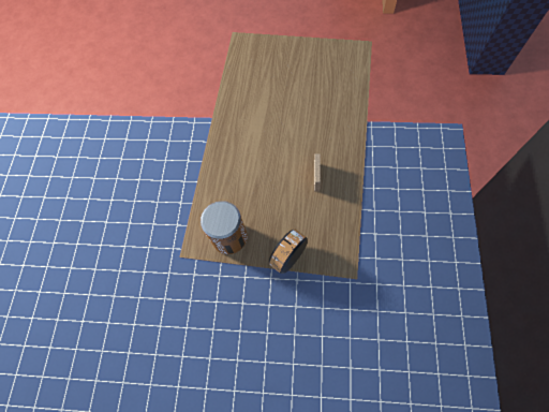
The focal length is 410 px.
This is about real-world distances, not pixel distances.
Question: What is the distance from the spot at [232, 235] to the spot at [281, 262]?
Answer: 10.2 centimetres

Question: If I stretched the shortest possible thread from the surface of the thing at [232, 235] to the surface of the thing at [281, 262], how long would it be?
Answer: 6.9 centimetres

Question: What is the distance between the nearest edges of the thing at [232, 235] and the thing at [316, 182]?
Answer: 16.8 centimetres

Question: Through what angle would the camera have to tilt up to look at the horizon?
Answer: 67°

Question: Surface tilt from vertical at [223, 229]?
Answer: 89°

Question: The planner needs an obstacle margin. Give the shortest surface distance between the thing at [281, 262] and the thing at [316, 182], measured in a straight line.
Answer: 11.1 centimetres

